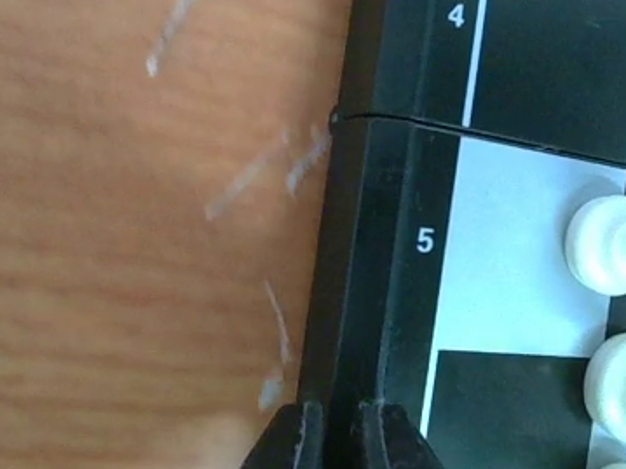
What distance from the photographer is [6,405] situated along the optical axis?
96mm

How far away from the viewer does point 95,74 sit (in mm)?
96

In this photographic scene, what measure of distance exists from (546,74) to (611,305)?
0.129ft

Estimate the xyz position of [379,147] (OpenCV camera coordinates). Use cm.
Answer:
(0.9, -1.2, 9.4)

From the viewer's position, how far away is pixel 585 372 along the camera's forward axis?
109mm

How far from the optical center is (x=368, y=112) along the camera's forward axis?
96mm

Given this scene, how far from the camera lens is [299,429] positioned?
86 mm

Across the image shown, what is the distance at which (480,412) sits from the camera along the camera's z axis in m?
0.104

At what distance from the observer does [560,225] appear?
0.106m

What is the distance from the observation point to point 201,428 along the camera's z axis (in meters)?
0.106

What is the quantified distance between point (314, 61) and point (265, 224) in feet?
0.088

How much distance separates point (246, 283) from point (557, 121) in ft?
0.180

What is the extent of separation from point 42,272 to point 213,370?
2.9 centimetres

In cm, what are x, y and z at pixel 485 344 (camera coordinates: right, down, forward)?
(2.6, 1.7, 10.3)

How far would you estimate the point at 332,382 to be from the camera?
0.094 meters

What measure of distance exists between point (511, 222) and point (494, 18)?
1.23 inches

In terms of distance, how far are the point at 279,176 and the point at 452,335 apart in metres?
0.036

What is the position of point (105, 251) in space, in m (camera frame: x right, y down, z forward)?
(-0.030, 0.002, 0.099)
